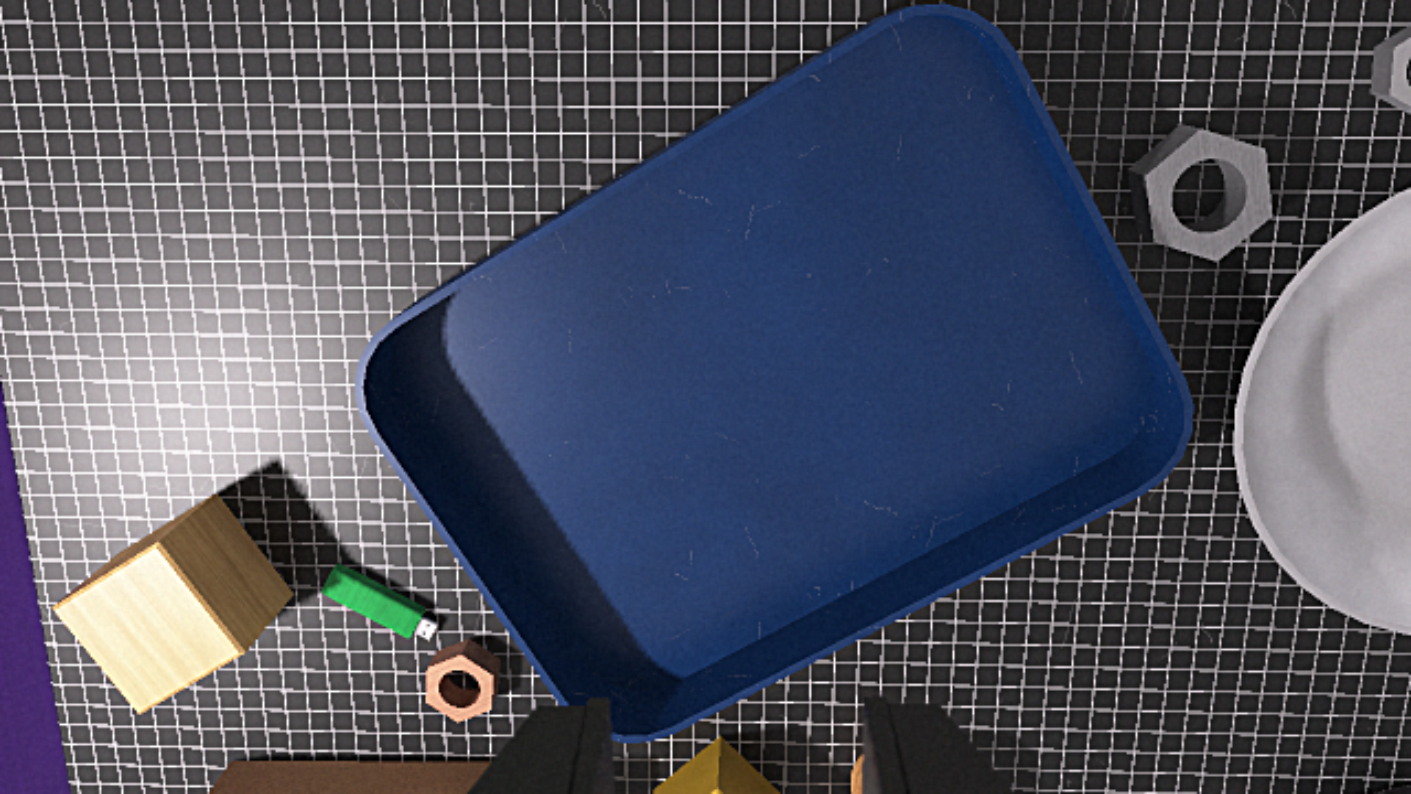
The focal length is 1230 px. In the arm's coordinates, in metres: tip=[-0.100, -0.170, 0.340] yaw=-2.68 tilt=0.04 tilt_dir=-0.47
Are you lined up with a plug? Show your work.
Plug: at (378, 603)
Going straight down, the gripper lands at: (755, 215)
Offset right in the picture ~ -0.145 m
Offset up in the picture ~ -0.148 m
Picture right, in the arm's axes = (cos(yaw), sin(yaw)) = (cos(-2.68), sin(-2.68)) = (-0.895, -0.445)
Picture up, in the arm's axes = (-sin(yaw), cos(yaw)) = (0.445, -0.895)
Move = offset right * picture right + offset up * picture up = -0.145 * (-0.895, -0.445) + (-0.148) * (0.445, -0.895) = (0.064, 0.197) m
Target = tip + move = (-0.100, -0.170) + (0.064, 0.197) = (-0.036, 0.027) m
Length of the move = sqrt(0.064**2 + 0.197**2) = 0.207 m
Lined up (within 0.02 m)? 0.207 >= 0.02, so no
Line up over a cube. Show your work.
Cube: at (175, 605)
Going straight down, the gripper lands at: (755, 215)
Offset right in the picture ~ -0.202 m
Offset up in the picture ~ -0.128 m
Picture right, in the arm's axes = (cos(yaw), sin(yaw)) = (cos(-2.68), sin(-2.68)) = (-0.895, -0.445)
Picture up, in the arm's axes = (-sin(yaw), cos(yaw)) = (0.445, -0.895)
Move = offset right * picture right + offset up * picture up = -0.202 * (-0.895, -0.445) + (-0.128) * (0.445, -0.895) = (0.124, 0.204) m
Target = tip + move = (-0.100, -0.170) + (0.124, 0.204) = (0.024, 0.034) m
Length of the move = sqrt(0.124**2 + 0.204**2) = 0.239 m
Lined up to begin with (within 0.02 m)? 0.239 >= 0.02, so no
